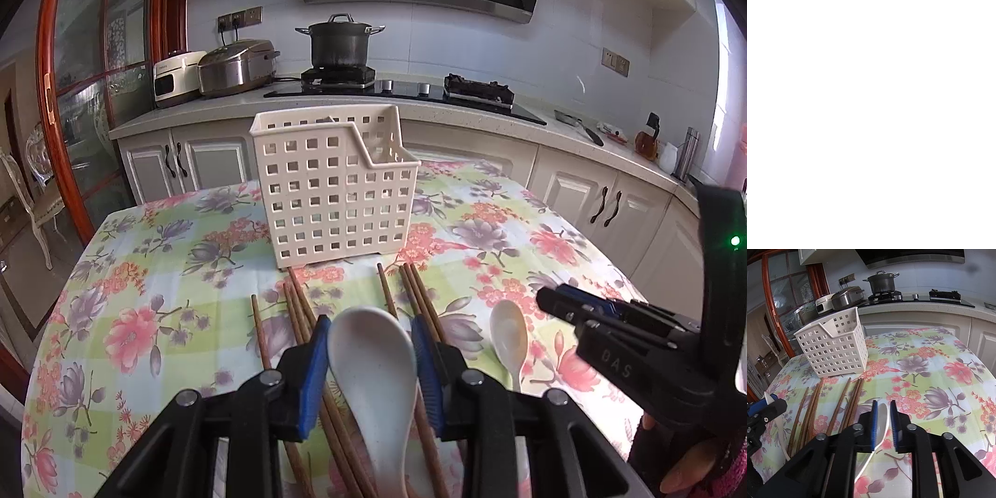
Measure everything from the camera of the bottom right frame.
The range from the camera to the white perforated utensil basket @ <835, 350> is 25.2 cm.
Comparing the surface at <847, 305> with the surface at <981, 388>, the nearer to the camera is the surface at <981, 388>.
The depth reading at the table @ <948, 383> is 20.1 cm.
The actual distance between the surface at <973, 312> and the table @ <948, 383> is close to 44.2 cm.
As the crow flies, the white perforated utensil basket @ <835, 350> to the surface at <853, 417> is 14.7 cm.
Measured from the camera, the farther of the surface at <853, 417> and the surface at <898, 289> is the surface at <898, 289>.
